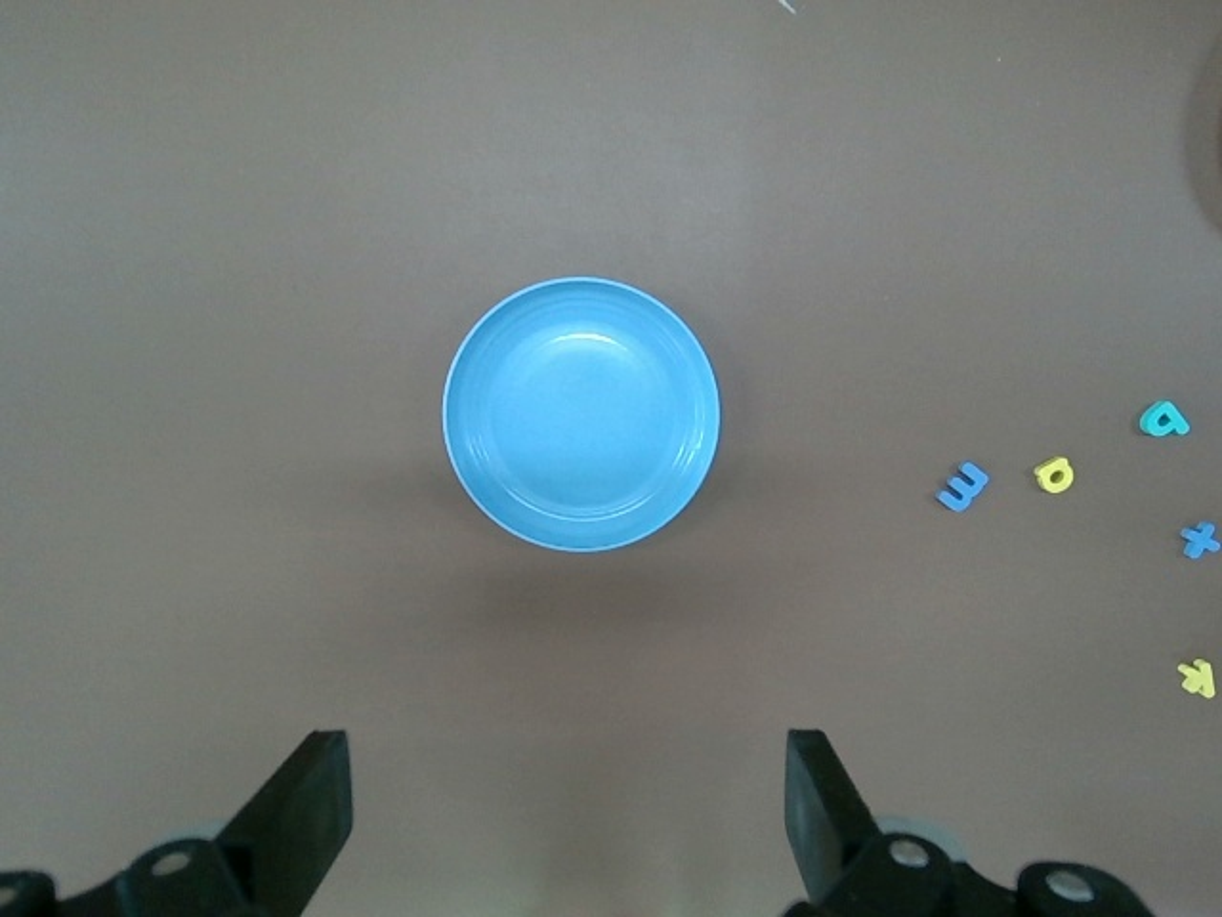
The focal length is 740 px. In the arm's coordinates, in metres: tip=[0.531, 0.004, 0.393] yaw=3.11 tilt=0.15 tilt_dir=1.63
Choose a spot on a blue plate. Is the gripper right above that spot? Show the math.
Blue plate: at (579, 411)
Where the gripper would land: (595, 427)
Error right in the picture ≈ -0.011 m
Error up in the picture ≈ 0.013 m
Picture right, in the arm's axes = (cos(yaw), sin(yaw)) = (cos(3.11), sin(3.11)) = (-1.000, 0.032)
Picture up, in the arm's axes = (-sin(yaw), cos(yaw)) = (-0.032, -1.000)
Move = error right · picture right + error up · picture up = -0.011 · (-1.000, 0.032) + 0.013 · (-0.032, -1.000) = (0.011, -0.013) m
Goal = tip + move = (0.531, 0.004) + (0.011, -0.013) = (0.542, -0.009) m
Distance to move = √(0.011² + (-0.013)²) = 0.017 m
Lined up (within 0.02 m)? 0.017 < 0.02, so yes
